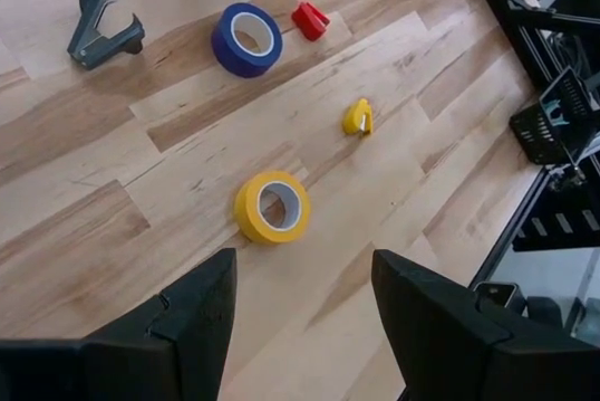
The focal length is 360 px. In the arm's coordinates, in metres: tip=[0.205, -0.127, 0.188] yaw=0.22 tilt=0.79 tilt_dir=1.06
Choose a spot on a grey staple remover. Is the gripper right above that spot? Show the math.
Grey staple remover: pixel (103, 50)
Spot straight below the gripper: (139, 274)
Error right in the image ≈ -0.041 m
Error up in the image ≈ 0.168 m
Image right, in the arm's axes = (cos(yaw), sin(yaw)) = (cos(0.22), sin(0.22)) = (0.976, 0.218)
Image up, in the arm's axes = (-sin(yaw), cos(yaw)) = (-0.218, 0.976)
Move = error right × image right + error up × image up = -0.041 × (0.976, 0.218) + 0.168 × (-0.218, 0.976) = (-0.077, 0.155) m
Goal = tip + move = (0.205, -0.127) + (-0.077, 0.155) = (0.128, 0.028) m
Length of the move = √((-0.077)² + 0.155²) = 0.173 m
Lined up (within 0.02 m)? 0.173 ≥ 0.02, so no
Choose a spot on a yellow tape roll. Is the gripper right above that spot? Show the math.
Yellow tape roll: pixel (273, 208)
Spot straight below the gripper: (139, 274)
Error right in the image ≈ 0.112 m
Error up in the image ≈ 0.060 m
Image right, in the arm's axes = (cos(yaw), sin(yaw)) = (cos(0.22), sin(0.22)) = (0.976, 0.218)
Image up, in the arm's axes = (-sin(yaw), cos(yaw)) = (-0.218, 0.976)
Move = error right × image right + error up × image up = 0.112 × (0.976, 0.218) + 0.060 × (-0.218, 0.976) = (0.096, 0.083) m
Goal = tip + move = (0.205, -0.127) + (0.096, 0.083) = (0.301, -0.044) m
Length of the move = √(0.096² + 0.083²) = 0.127 m
Lined up (within 0.02 m)? 0.127 ≥ 0.02, so no
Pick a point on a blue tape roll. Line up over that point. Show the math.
Blue tape roll: pixel (245, 39)
Spot straight below the gripper: (139, 274)
Error right in the image ≈ 0.084 m
Error up in the image ≈ 0.228 m
Image right, in the arm's axes = (cos(yaw), sin(yaw)) = (cos(0.22), sin(0.22)) = (0.976, 0.218)
Image up, in the arm's axes = (-sin(yaw), cos(yaw)) = (-0.218, 0.976)
Move = error right × image right + error up × image up = 0.084 × (0.976, 0.218) + 0.228 × (-0.218, 0.976) = (0.032, 0.241) m
Goal = tip + move = (0.205, -0.127) + (0.032, 0.241) = (0.237, 0.114) m
Length of the move = √(0.032² + 0.241²) = 0.243 m
Lined up before the move (within 0.02 m)? 0.243 ≥ 0.02, so no
